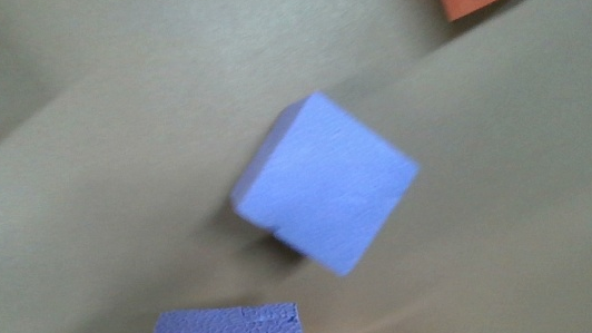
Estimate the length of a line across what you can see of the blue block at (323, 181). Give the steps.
Actual size: about 6.1 cm
Edge pixels: (283, 242), (362, 124)
Size in pixels = sqrt((362 - 283)^2 + (242 - 124)^2) = 142 px
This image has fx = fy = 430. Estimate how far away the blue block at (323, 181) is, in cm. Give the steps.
Depth = focal length * actual size / size in pixels = 430 * 6.1 / 142 = 18.5 cm
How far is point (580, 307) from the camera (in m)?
0.28
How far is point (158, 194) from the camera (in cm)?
23.6
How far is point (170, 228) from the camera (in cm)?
24.1
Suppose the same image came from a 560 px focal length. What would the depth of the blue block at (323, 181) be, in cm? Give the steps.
Depth = focal length * actual size / size in pixels = 560 * 6.1 / 142 = 24.1 cm
